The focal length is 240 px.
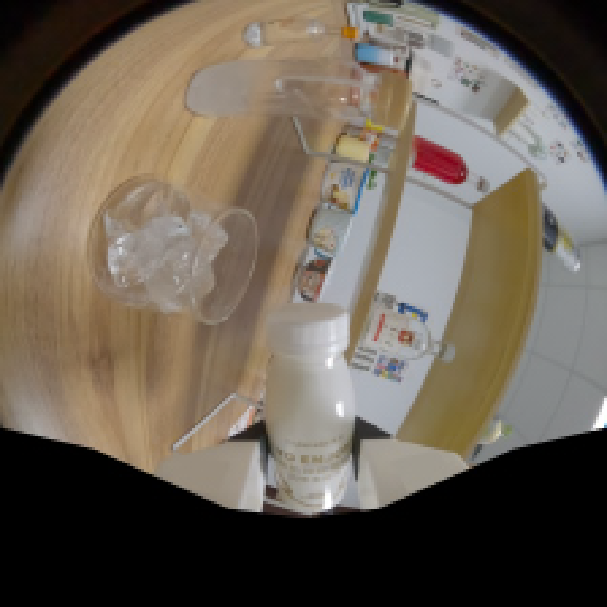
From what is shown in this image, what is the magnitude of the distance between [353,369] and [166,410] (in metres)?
1.975

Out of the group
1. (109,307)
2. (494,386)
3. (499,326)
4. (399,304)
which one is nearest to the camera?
(109,307)

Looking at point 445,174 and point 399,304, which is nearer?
point 445,174

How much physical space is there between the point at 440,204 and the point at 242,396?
2136mm

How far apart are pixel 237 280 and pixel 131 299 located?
0.067 meters

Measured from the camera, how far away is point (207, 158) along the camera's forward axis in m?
0.158

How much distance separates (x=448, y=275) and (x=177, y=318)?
7.141 ft

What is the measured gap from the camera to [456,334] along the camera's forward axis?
11.64 inches

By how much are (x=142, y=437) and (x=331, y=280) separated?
1921mm

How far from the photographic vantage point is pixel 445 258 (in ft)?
5.972

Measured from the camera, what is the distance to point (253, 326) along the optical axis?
429 mm

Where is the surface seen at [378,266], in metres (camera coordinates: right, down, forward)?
(0.055, -0.028, 0.169)

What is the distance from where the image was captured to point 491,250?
0.240 meters

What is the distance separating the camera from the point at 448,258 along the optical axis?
1815mm

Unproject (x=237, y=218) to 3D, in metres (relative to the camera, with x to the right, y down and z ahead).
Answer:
(-0.037, -0.049, 0.123)

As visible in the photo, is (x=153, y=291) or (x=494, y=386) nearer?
(x=153, y=291)

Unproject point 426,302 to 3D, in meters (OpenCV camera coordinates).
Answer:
(1.080, -0.027, 1.885)

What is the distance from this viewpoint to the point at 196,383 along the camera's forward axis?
0.890ft

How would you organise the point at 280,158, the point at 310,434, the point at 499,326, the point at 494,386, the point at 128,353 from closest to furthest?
1. the point at 310,434
2. the point at 128,353
3. the point at 494,386
4. the point at 499,326
5. the point at 280,158

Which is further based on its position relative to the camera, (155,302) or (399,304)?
(399,304)

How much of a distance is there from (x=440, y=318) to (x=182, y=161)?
2.191m

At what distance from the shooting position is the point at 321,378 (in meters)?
0.094

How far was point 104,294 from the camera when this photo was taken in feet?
0.362
